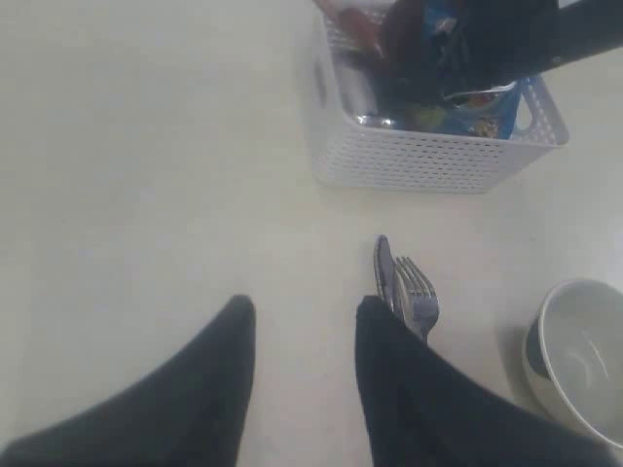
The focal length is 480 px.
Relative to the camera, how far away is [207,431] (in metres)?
0.064

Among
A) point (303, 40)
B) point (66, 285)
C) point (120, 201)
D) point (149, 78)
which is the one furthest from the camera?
point (303, 40)

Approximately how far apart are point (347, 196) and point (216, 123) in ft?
0.446

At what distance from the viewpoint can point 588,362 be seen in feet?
1.327

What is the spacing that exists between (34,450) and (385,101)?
37.8 centimetres

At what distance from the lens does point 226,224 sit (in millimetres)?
383

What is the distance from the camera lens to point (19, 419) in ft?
0.907

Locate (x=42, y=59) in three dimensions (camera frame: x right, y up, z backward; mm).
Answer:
(-228, 130, -412)

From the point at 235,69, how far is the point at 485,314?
1.079 ft

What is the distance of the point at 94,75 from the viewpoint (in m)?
0.421

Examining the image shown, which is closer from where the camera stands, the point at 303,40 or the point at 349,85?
the point at 349,85

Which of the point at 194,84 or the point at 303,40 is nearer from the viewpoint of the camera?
the point at 194,84

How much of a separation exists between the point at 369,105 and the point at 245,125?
0.397ft

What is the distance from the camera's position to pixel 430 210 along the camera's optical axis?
18.11 inches

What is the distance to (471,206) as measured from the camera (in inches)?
18.87

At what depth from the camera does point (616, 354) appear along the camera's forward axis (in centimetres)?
40.0

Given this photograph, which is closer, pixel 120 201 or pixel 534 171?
pixel 120 201

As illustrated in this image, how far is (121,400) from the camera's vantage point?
0.069 meters

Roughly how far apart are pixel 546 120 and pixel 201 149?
0.303 m

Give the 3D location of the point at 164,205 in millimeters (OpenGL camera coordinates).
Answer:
(-114, 5, -375)

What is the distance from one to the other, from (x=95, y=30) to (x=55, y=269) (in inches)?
9.52

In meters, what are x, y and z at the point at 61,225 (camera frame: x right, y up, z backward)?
(-0.176, -0.010, -0.342)

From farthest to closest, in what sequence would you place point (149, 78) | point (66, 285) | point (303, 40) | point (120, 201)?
point (303, 40)
point (149, 78)
point (120, 201)
point (66, 285)
